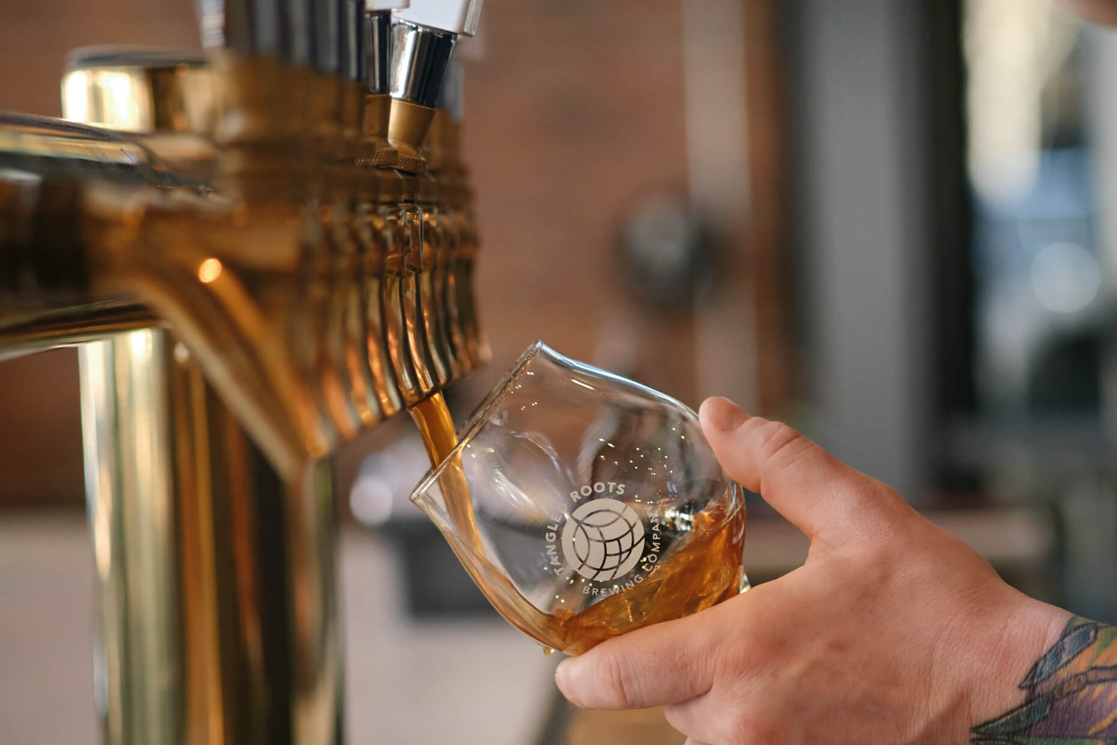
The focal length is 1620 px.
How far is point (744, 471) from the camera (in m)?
0.505
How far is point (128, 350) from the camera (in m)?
0.454
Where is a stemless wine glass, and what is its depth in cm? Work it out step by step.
Location: (585, 506)
Opposite edges: (458, 443), (746, 583)
Size in the image = sqrt((746 - 458)^2 + (583 - 443)^2) = 320 px
Physical size: about 9.5 cm
Depth = focal length * physical size / size in the image = 1620 * 9.5 / 320 = 48.1 cm
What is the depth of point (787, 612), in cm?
49.4
